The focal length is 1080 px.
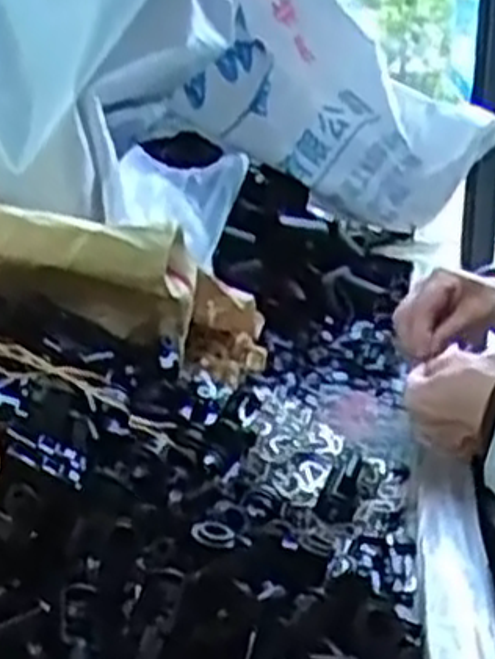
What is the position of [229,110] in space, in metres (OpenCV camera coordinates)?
(-0.021, -0.248, 1.277)

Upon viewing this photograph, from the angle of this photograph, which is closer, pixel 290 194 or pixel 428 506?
pixel 428 506

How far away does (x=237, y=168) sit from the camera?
99.9cm

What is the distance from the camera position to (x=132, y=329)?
882 mm

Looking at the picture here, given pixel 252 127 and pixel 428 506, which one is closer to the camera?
pixel 428 506

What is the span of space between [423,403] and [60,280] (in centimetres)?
29.1

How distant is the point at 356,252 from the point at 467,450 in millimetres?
471

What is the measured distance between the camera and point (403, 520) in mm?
765

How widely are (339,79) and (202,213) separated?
0.374 metres

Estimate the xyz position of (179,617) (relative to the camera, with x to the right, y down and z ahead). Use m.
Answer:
(-0.034, 0.145, 0.535)

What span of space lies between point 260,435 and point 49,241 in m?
0.214

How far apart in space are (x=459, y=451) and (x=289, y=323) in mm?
365

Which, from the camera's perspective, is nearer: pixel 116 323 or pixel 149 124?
pixel 116 323

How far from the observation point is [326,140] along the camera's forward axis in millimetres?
1332

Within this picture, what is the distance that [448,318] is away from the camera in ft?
3.000

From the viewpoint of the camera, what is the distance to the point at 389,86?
1.314m

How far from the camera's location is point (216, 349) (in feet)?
3.312

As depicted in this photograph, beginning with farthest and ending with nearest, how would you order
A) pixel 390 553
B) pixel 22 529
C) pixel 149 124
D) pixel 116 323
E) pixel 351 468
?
pixel 149 124
pixel 116 323
pixel 351 468
pixel 390 553
pixel 22 529

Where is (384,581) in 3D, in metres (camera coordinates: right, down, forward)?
(0.087, 0.160, 0.678)

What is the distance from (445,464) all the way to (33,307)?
339 millimetres

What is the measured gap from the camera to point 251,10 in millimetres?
1273

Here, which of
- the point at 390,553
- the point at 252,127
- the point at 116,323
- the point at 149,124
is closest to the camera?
the point at 390,553

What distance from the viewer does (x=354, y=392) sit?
1007 millimetres
